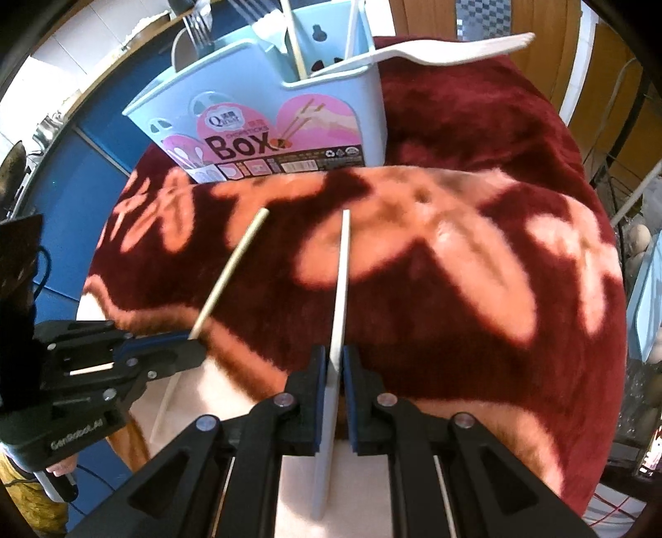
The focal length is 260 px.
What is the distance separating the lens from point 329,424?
0.11 meters

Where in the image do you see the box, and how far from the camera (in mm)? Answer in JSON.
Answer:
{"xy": [265, 95], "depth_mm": 110}

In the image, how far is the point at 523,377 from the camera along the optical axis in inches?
3.71

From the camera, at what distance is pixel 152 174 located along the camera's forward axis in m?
0.27

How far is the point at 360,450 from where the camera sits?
0.220 ft

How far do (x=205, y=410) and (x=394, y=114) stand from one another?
0.27 metres

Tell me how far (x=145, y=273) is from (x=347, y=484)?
22.8 centimetres

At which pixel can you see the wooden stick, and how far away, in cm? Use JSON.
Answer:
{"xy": [232, 269], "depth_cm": 15.7}

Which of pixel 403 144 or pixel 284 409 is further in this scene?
pixel 403 144

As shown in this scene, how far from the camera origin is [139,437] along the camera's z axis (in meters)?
0.14

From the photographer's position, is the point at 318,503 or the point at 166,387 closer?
the point at 318,503

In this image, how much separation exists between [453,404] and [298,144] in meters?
0.18

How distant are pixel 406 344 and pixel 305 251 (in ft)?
0.25

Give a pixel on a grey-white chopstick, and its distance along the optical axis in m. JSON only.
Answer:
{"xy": [341, 282], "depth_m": 0.132}

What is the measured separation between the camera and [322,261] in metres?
0.14

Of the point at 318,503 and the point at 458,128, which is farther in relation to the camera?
the point at 458,128

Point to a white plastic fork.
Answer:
(447, 52)

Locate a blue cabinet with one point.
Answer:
(83, 174)

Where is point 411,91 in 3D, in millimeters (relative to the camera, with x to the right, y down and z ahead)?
(75, -182, 175)

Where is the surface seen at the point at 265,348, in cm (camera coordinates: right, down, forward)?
(-3.7, 3.4, 13.5)

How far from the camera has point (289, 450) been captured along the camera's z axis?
6.6 centimetres

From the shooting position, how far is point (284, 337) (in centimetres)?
13.4
